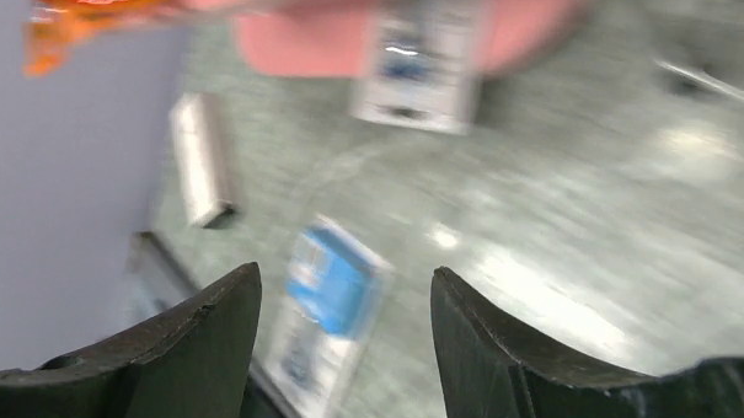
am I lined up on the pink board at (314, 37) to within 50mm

nope

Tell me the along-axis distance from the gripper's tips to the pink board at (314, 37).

That'd be 32.7cm.

